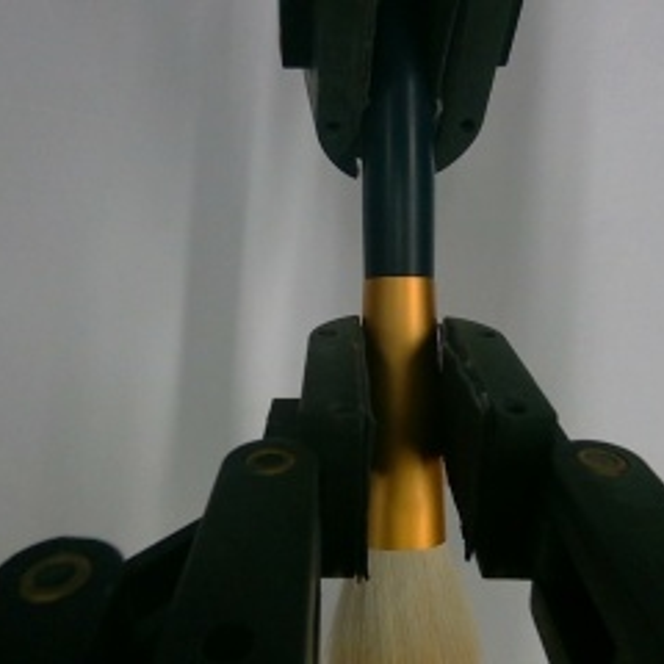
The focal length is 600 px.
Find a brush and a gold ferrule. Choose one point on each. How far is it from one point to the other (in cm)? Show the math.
Brush: at (402, 610), depth ≈ 8.4 cm
Gold ferrule: at (405, 504), depth ≈ 8.6 cm
Gap across the image ≈ 1.4 cm
Depth gap = 8.6 − 8.4 = 0.2 cm
Total distance = √(gap across the image² + depth gap²) = √(1.4² + 0.2²) = 1.4 cm
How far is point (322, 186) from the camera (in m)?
0.167
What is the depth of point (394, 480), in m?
0.086
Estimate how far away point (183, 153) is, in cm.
15.7
